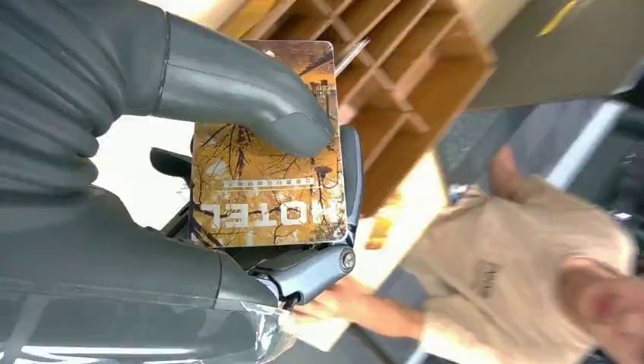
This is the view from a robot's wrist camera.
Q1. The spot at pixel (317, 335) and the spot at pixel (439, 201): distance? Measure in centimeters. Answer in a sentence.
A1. A straight line from the spot at pixel (317, 335) to the spot at pixel (439, 201) would be 32.3cm long.

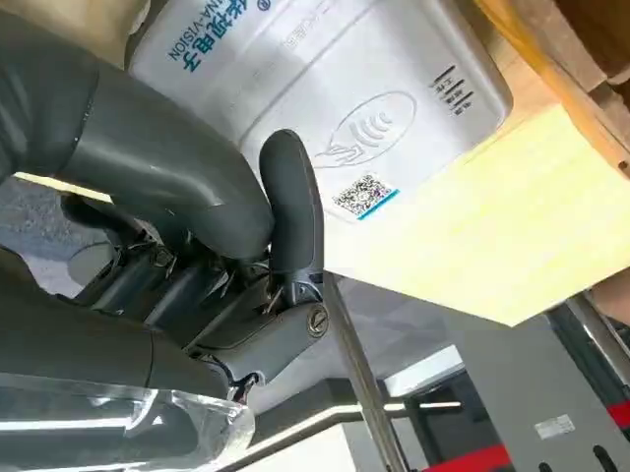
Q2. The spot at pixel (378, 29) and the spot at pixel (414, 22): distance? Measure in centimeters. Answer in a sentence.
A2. A straight line from the spot at pixel (378, 29) to the spot at pixel (414, 22) would be 1.1cm long.

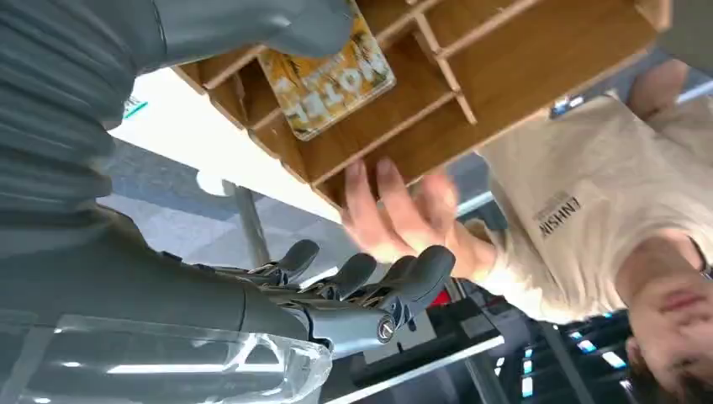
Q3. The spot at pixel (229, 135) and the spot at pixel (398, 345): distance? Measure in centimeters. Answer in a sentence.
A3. A straight line from the spot at pixel (229, 135) to the spot at pixel (398, 345) would be 77.3cm long.

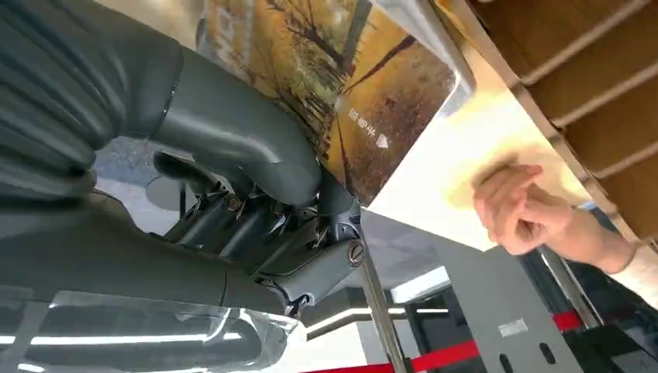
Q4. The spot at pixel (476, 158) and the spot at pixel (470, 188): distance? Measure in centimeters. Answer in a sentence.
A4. A straight line from the spot at pixel (476, 158) to the spot at pixel (470, 188) would be 5.4cm long.

